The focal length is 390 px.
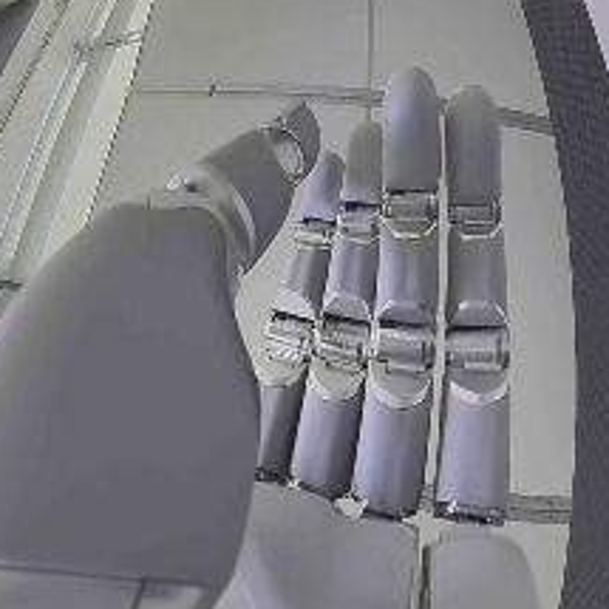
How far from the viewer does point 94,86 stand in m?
1.59

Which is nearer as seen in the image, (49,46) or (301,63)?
(301,63)

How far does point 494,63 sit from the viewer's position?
1.11 m

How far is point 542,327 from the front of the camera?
965mm

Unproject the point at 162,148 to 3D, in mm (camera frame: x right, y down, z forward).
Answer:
(-447, -402, 1132)

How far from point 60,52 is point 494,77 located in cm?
204.8

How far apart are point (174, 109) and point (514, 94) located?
1115 millimetres

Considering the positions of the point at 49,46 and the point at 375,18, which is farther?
the point at 49,46

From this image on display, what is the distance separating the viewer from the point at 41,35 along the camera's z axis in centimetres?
145.0

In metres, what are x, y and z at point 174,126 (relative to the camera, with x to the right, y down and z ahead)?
(-0.417, -0.470, 1.150)

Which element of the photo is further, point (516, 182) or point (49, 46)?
point (49, 46)

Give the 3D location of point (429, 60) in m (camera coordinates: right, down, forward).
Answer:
(0.423, -0.604, 1.121)

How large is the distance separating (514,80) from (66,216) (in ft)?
5.66

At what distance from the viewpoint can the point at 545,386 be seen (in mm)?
932

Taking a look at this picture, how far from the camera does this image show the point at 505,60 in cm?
110.4

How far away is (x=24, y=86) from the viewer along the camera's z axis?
1.40 m

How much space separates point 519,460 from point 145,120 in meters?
1.38

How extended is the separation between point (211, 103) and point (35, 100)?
1.12 meters

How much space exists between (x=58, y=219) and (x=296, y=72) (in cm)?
110.1

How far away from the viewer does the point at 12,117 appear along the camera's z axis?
1365 millimetres

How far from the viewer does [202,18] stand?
1248 mm
